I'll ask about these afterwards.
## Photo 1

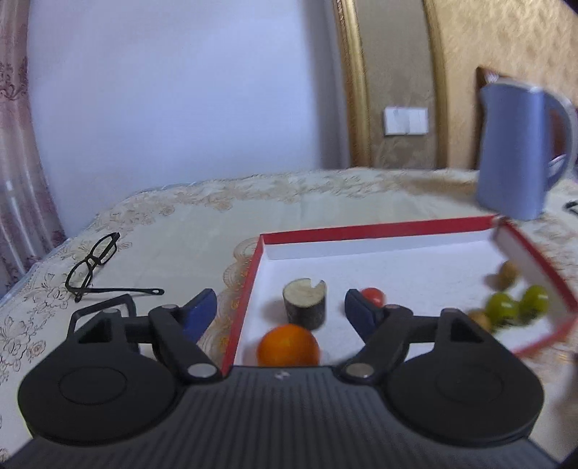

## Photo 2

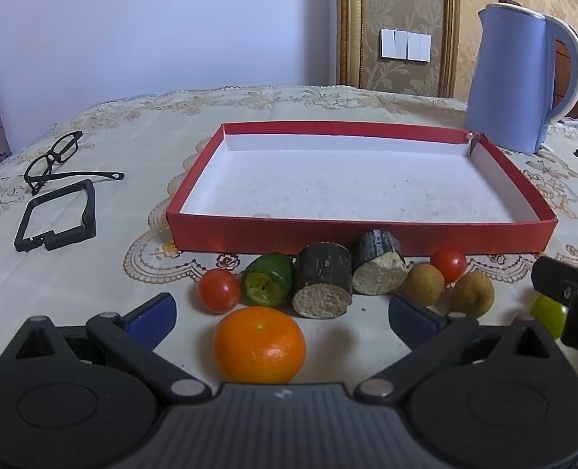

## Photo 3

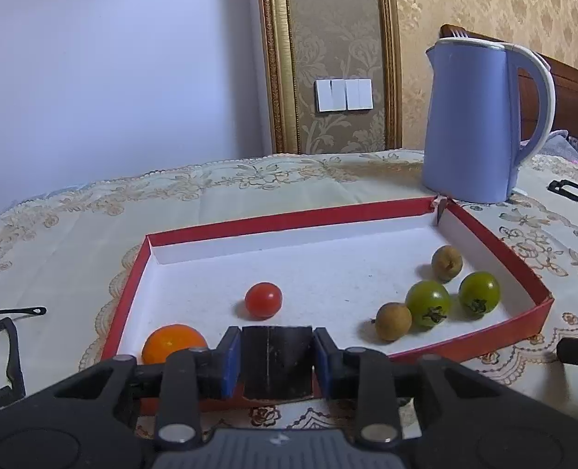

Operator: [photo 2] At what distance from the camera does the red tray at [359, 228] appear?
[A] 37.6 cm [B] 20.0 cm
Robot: B
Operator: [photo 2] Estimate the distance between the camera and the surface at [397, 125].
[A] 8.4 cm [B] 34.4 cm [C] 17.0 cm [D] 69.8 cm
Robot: B
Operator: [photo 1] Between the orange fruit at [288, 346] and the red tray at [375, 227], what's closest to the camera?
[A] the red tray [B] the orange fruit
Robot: B
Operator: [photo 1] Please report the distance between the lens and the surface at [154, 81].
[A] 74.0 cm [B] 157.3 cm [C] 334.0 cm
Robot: A
